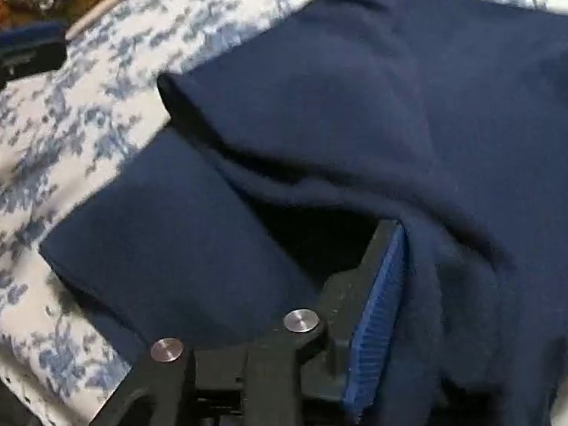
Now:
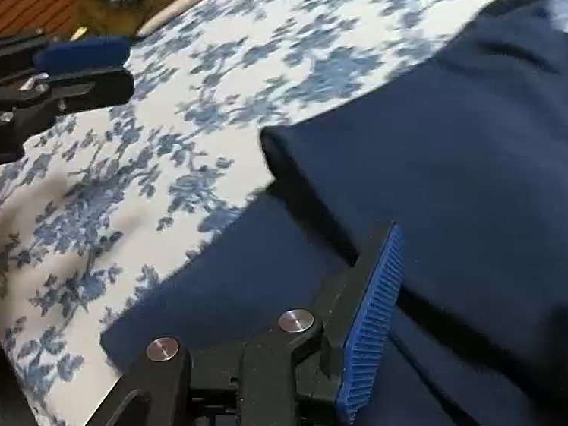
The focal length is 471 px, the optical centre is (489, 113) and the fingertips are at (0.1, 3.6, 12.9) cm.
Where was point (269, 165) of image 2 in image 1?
[165, 103]
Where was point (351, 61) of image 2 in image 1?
[234, 31]
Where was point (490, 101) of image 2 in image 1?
[336, 39]
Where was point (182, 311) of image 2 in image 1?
[100, 222]
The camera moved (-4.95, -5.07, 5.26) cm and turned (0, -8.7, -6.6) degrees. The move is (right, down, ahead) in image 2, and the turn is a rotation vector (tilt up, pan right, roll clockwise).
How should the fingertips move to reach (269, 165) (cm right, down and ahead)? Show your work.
In image 1: (165, 103)
Lens distortion: too large to triangulate
Depth ≈ 20.4 cm
Right of the camera ≈ -10.3 cm
Down from the camera ≈ 2.5 cm
From the fingertips = (right, down, depth) - fingertips = (-10.3, 2.5, 20.4) - (0.1, 3.6, 12.9) = (-10.4, -1.1, 7.5) cm
Is that point where the fingertips would close? no
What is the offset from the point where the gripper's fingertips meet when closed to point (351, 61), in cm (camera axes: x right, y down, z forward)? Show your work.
In image 1: (234, 31)
Lens distortion: too large to triangulate
Depth ≈ 31.2 cm
Right of the camera ≈ -9.5 cm
Down from the camera ≈ -3.6 cm
From the fingertips = (right, down, depth) - fingertips = (-9.5, -3.6, 31.2) - (0.1, 3.6, 12.9) = (-9.6, -7.2, 18.3) cm
Is that point where the fingertips would close? no
